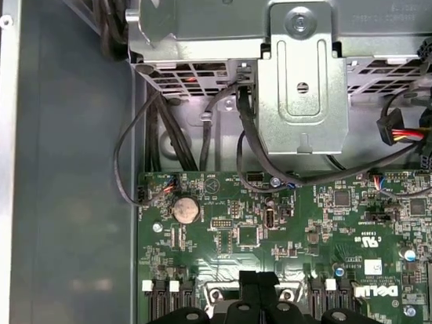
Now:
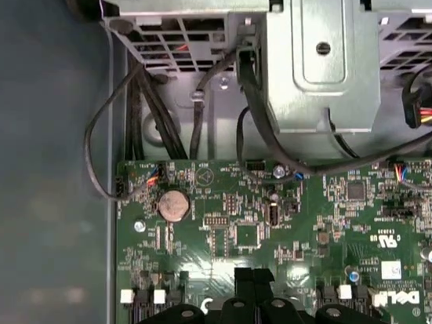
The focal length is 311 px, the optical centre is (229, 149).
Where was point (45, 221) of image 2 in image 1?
[86, 223]
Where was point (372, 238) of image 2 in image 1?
[356, 239]
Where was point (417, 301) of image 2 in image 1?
[396, 294]
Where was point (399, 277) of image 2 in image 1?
[380, 273]
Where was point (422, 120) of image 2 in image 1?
[394, 139]
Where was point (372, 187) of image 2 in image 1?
[356, 194]
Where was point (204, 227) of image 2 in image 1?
[211, 228]
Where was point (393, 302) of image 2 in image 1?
[375, 294]
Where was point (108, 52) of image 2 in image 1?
[131, 82]
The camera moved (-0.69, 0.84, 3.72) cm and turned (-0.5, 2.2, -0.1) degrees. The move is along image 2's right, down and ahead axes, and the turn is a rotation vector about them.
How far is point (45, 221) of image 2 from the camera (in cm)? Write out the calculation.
Match in image 1: (86, 223)
Lens distortion: small
With the camera's turn undone = (86, 223) rotated by (0.5, -2.2, 0.1) degrees = (71, 221)
Parallax in x = 71 - 45 = 26 px
Pixels from centre = 71 - 229 = -158 px
Depth = (focal length * move right - pixels from centre * move ahead) / parallax = (311 * (-0.69) - (-158) * 3.72) / 26 = (-214.59 - (-587.76)) / 26 = 373.17 / 26 = 14.4 cm
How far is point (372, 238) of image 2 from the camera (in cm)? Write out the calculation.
Match in image 1: (356, 239)
Lens distortion: small
With the camera's turn undone = (356, 239) rotated by (0.5, -2.2, 0.1) degrees = (342, 235)
Parallax in x = 342 - 372 = -30 px
Pixels from centre = 342 - 229 = 113 px
Depth = (focal length * move right - pixels from centre * move ahead) / parallax = (311 * (-0.69) - 113 * 3.72) / (-30) = (-214.59 - 420.36) / (-30) = -634.95 / (-30) = 21.2 cm
